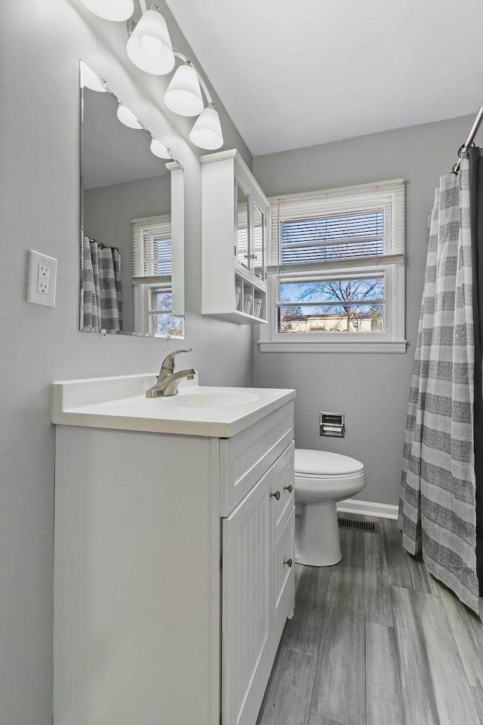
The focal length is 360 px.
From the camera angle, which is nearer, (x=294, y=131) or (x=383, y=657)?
(x=383, y=657)

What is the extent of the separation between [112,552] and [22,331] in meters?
0.55

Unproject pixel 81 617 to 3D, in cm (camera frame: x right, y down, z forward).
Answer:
(-39, 61, 87)

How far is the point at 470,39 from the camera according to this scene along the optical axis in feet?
5.51

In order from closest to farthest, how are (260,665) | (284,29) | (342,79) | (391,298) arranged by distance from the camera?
(260,665), (284,29), (342,79), (391,298)

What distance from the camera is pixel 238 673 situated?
0.83 m

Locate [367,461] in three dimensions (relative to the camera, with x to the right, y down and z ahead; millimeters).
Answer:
(826, 647, 2365)

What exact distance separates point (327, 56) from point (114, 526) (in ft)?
7.26

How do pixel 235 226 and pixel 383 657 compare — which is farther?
pixel 235 226

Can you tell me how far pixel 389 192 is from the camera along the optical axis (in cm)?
231

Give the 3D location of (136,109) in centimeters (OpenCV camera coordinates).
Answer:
(-37, -89, 126)

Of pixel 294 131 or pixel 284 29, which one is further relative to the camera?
pixel 294 131

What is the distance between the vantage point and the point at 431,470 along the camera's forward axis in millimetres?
1748

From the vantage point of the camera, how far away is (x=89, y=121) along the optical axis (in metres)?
1.04

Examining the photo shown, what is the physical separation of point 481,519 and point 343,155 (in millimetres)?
2261

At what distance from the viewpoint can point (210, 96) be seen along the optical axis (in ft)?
6.32

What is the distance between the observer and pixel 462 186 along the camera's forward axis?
166 cm

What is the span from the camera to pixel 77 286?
1001 mm

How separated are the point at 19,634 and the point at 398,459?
6.94 feet

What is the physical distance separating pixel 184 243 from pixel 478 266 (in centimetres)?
131

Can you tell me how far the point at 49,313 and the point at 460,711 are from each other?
160 centimetres

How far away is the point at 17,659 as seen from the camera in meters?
0.81

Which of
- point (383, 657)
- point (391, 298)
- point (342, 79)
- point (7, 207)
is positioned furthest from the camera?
point (391, 298)
